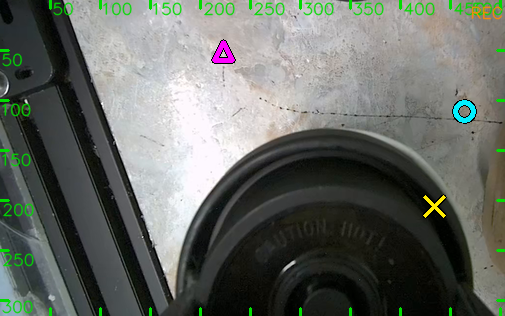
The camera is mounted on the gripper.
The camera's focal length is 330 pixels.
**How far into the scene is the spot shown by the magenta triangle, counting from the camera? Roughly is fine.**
~8 in

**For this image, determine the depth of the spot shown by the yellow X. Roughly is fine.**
~3 in

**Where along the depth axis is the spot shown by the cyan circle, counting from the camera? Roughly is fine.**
~7 in

